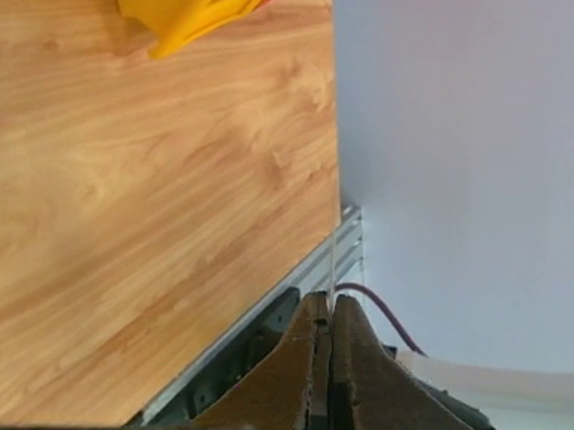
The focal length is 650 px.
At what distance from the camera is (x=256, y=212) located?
0.608 meters

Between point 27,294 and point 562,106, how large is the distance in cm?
58.6

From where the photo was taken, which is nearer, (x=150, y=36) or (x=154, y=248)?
(x=150, y=36)

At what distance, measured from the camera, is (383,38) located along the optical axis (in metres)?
0.766

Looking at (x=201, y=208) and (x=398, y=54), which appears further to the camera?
(x=398, y=54)

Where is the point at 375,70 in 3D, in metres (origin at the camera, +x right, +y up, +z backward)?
(0.109, 0.175, -0.784)

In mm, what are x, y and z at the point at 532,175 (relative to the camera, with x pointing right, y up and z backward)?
(292, 47, -746)

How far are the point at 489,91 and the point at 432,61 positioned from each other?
0.246ft

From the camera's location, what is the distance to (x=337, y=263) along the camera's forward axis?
800 millimetres

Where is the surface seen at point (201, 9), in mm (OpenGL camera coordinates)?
(-49, 120, -385)

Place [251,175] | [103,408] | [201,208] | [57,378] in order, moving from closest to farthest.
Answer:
[57,378], [103,408], [201,208], [251,175]

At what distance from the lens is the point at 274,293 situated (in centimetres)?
65.9

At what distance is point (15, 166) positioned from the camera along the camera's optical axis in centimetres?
36.0

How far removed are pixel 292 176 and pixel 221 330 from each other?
0.600ft

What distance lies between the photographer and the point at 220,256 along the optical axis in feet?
1.835

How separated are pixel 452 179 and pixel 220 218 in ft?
1.170

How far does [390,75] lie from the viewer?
0.778 metres

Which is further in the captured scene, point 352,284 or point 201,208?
point 352,284

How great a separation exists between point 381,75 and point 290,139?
19.1cm

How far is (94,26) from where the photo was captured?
40.2cm

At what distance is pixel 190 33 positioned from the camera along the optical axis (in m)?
0.437

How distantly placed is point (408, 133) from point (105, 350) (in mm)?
487

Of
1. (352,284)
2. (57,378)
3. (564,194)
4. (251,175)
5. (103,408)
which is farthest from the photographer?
(352,284)
